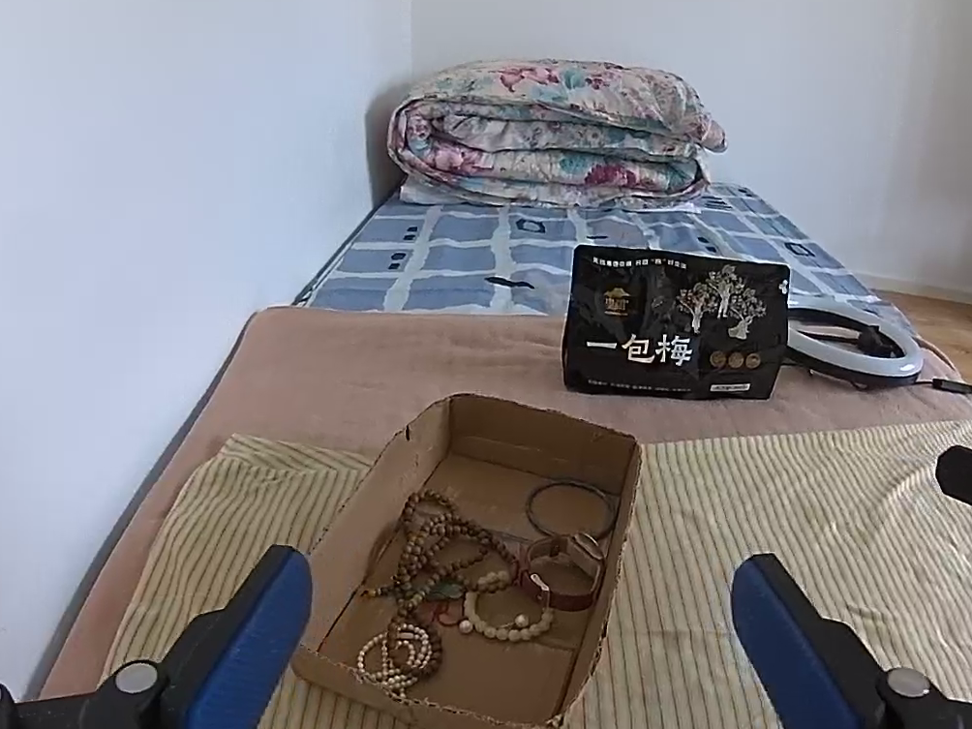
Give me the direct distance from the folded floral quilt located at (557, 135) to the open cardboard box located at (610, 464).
96.0 cm.
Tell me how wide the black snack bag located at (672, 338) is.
15.0 cm.
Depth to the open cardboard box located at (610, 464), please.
46.9 cm.
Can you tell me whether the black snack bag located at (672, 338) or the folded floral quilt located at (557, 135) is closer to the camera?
The black snack bag.
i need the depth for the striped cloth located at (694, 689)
33.1 cm.
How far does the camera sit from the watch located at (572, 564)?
41.4 cm.
